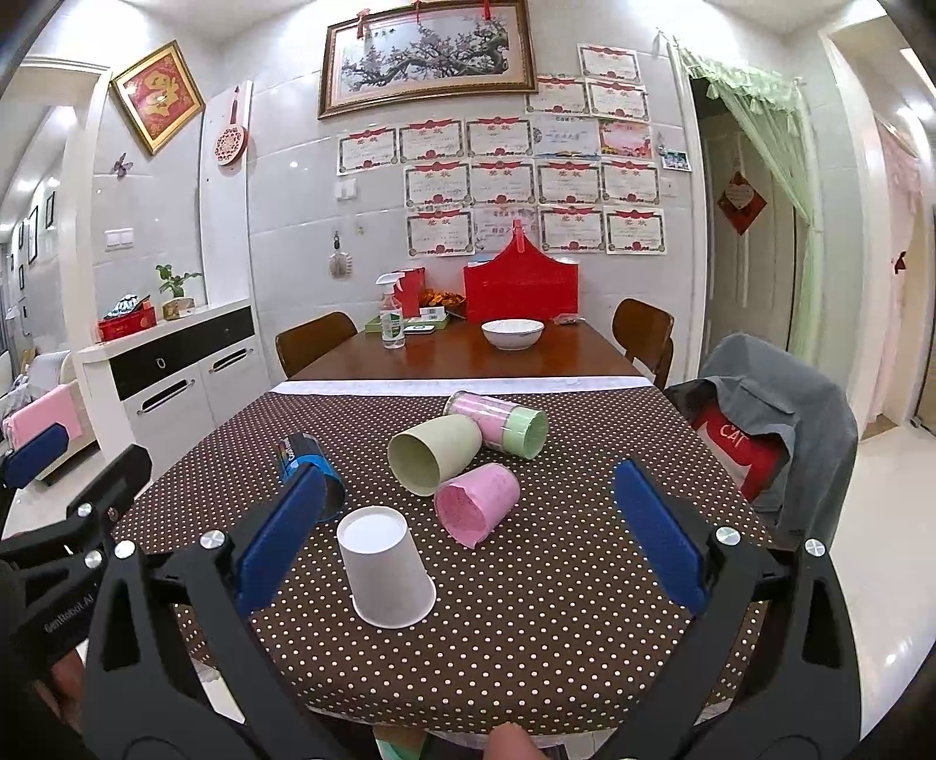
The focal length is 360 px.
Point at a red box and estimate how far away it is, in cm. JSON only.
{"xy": [521, 293], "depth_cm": 126.1}
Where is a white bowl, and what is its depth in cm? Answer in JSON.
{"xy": [512, 334], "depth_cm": 90.3}
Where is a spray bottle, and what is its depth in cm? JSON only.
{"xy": [392, 322], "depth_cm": 101.4}
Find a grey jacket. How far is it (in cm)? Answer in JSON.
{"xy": [767, 421], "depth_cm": 51.2}
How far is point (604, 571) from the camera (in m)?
0.271
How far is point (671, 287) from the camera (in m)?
1.392
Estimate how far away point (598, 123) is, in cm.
120.5
